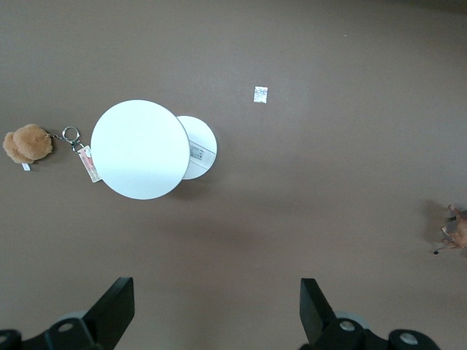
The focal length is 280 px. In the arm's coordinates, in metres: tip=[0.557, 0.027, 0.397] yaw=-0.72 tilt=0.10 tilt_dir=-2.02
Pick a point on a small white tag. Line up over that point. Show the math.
Small white tag: at (260, 93)
Spot straight below the gripper: (224, 171)
Gap right in the picture: about 0.074 m
Gap up in the picture: about 0.150 m
Picture right, in the arm's axes = (cos(yaw), sin(yaw)) = (cos(-0.72), sin(-0.72)) = (0.752, -0.659)
Picture up, in the arm's axes = (-sin(yaw), cos(yaw)) = (0.659, 0.752)
Move = gap right * picture right + gap up * picture up = 0.074 * (0.752, -0.659) + 0.150 * (0.659, 0.752) = (0.154, 0.064) m
New position = tip + move = (0.557, 0.027) + (0.154, 0.064) = (0.711, 0.091) m
Distance to move = sqrt(0.154^2 + 0.064^2) = 0.167 m
Already lined up (within 0.02 m)? 0.167 >= 0.02, so no
